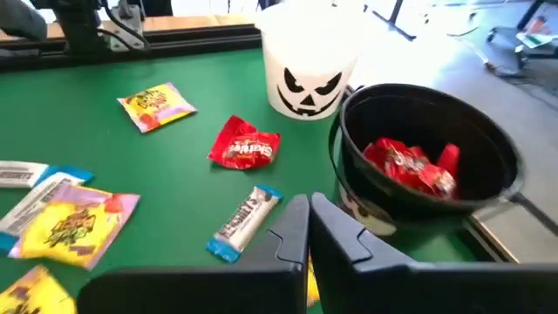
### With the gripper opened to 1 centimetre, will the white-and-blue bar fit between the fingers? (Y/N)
N

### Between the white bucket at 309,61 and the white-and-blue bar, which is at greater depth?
the white bucket

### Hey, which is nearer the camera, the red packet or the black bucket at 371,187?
the black bucket

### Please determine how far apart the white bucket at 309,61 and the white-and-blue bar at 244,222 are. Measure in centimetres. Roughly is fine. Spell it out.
twenty centimetres

